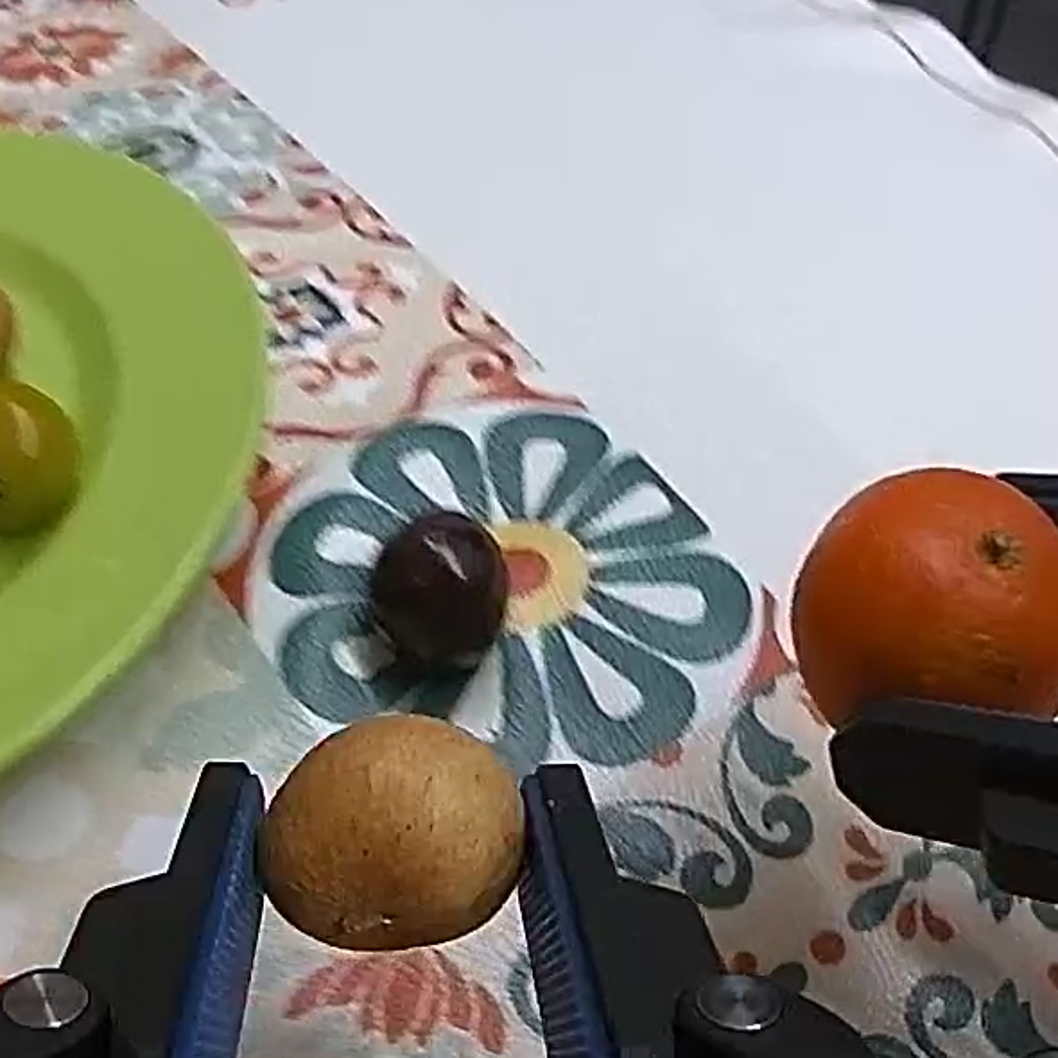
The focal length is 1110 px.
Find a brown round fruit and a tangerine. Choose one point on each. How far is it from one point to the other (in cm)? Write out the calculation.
Brown round fruit: at (397, 831), depth: about 10.9 cm
Tangerine: at (944, 587), depth: about 12.0 cm
Difference in the image plane: about 7.0 cm
Depth difference = 12.0 - 10.9 = 1.1 cm
Total distance = sqrt(difference in the image plane^2 + depth difference^2) = sqrt(7.0^2 + 1.1^2) = 7.1 cm
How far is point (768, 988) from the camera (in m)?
0.080
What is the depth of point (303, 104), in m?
0.339
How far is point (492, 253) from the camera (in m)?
0.287
